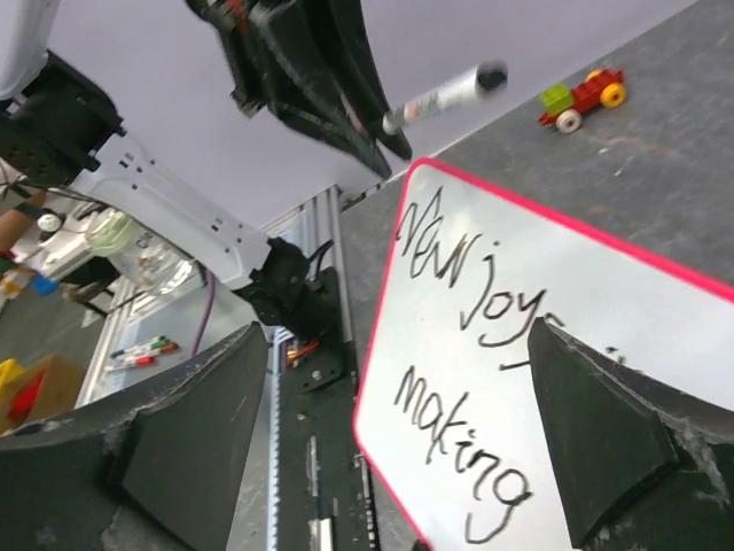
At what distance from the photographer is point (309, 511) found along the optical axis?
20.73 inches

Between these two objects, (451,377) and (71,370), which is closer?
(451,377)

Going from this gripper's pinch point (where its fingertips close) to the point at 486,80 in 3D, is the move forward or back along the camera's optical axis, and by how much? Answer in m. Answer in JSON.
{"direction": "forward", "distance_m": 0.054}

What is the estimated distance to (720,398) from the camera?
0.212 m

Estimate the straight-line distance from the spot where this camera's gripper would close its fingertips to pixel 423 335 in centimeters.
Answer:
26.6

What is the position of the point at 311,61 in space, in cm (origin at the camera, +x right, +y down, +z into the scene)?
(-2.8, -10.8, 25.2)

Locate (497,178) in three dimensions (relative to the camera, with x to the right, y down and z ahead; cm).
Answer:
(18.0, -13.3, 67.2)

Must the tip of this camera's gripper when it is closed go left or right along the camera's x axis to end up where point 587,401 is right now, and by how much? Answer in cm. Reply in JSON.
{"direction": "right", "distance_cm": 3.6}

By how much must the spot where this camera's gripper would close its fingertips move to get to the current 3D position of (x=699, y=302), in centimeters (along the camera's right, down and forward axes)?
(14.6, -0.5, 7.1)

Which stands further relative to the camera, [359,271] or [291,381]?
[359,271]

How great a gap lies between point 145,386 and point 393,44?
2.458 ft

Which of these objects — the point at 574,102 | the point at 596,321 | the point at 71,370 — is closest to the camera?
the point at 596,321

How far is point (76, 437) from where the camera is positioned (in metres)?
0.069

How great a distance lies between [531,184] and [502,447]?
39.8 centimetres

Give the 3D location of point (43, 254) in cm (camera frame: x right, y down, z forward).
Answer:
(-87.0, -5.7, 139.6)

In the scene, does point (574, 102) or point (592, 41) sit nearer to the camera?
point (574, 102)

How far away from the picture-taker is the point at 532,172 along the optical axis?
641 millimetres

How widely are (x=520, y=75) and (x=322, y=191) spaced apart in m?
0.393

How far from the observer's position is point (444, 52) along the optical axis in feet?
2.487

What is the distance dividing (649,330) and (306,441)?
17.20 inches

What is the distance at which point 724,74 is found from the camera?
558 millimetres

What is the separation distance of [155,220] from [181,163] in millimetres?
374

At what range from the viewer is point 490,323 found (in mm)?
341

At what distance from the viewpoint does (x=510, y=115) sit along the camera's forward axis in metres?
0.738

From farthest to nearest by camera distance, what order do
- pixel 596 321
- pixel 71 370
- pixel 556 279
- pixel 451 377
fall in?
pixel 71 370 > pixel 451 377 > pixel 556 279 > pixel 596 321

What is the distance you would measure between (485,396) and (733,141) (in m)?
0.411

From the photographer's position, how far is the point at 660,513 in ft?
0.233
